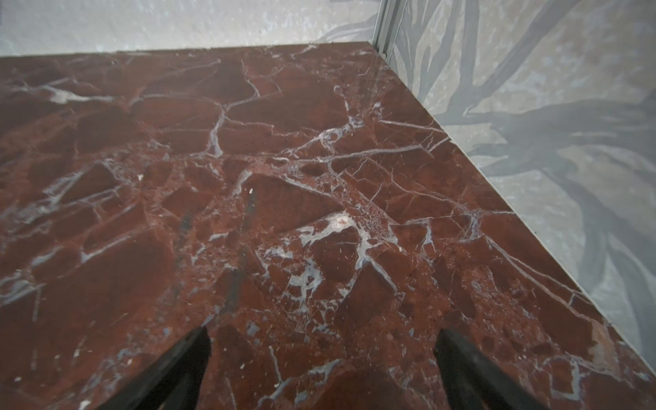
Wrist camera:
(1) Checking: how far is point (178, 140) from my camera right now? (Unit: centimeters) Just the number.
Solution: 24.5
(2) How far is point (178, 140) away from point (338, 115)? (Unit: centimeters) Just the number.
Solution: 18.5
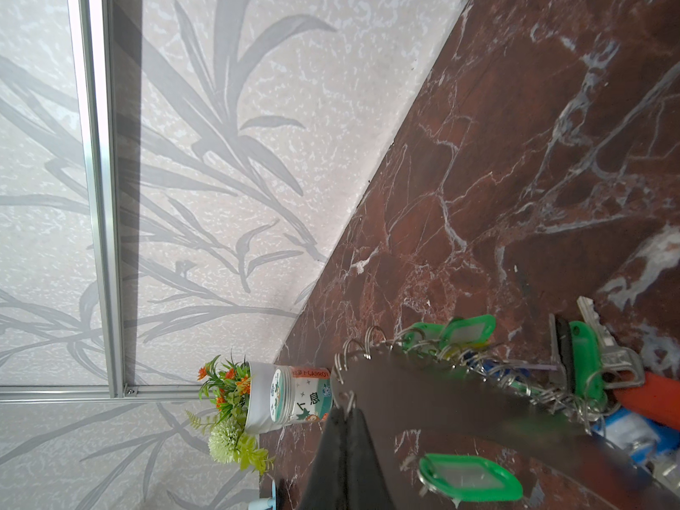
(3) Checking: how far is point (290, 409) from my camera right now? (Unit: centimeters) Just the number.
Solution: 44.6
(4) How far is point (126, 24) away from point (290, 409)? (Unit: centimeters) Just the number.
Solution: 52.4
